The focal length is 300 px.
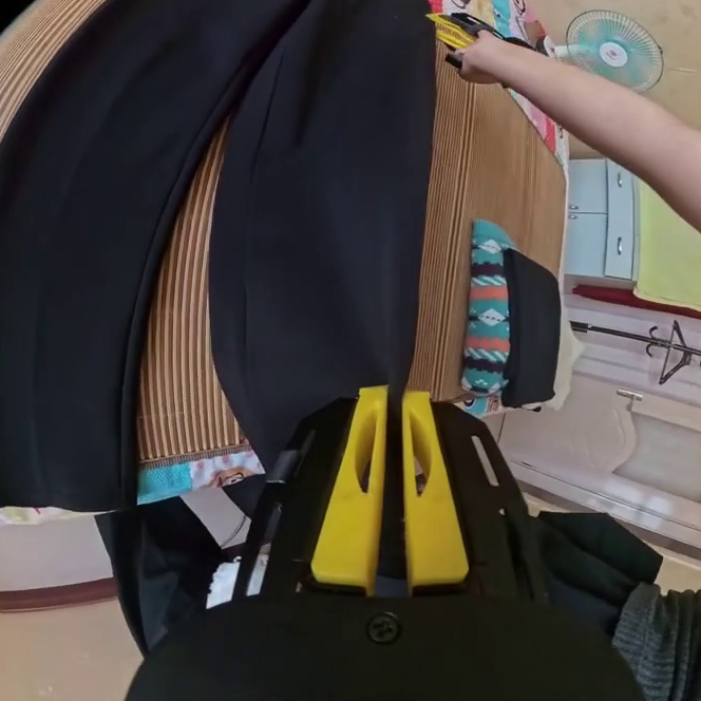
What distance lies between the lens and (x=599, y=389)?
5.695 feet

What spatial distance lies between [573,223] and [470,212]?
169.6cm

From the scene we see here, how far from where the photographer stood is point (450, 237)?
0.473 m

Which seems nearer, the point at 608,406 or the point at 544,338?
the point at 544,338

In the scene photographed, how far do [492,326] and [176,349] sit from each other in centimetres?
48.2

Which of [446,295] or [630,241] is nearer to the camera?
[446,295]

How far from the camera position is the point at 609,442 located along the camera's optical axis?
1639 mm

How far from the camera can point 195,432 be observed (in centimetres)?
28.0

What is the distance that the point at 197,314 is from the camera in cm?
27.2

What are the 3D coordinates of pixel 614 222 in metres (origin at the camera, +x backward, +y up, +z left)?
(-1.273, 0.875, -1.553)

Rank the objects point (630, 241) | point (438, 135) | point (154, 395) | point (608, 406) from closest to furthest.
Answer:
point (154, 395) < point (438, 135) < point (630, 241) < point (608, 406)

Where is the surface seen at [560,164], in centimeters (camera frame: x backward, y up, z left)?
(-75.4, 67.9, -67.4)

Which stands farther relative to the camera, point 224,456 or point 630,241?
point 630,241

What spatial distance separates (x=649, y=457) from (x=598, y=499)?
55.6 centimetres

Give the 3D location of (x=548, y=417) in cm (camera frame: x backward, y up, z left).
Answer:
(-206.5, -51.9, -164.3)

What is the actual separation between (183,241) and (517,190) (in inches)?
27.50

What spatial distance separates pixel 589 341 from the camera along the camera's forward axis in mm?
1786

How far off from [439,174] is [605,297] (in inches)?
78.10

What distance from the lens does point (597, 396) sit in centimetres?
175.0

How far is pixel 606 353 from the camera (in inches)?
66.34

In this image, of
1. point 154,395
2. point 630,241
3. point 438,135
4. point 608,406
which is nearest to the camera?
point 154,395

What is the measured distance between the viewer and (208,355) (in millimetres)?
285

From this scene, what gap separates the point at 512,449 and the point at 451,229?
2.517 m
